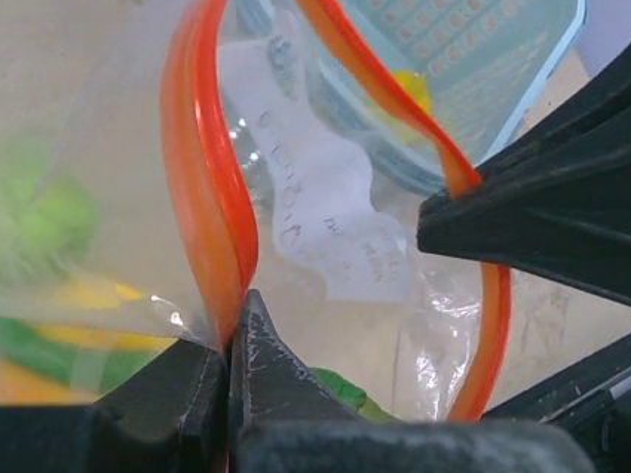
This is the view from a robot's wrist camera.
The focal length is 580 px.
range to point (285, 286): 45 cm
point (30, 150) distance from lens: 38 cm
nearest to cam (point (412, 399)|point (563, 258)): point (563, 258)
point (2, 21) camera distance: 40 cm
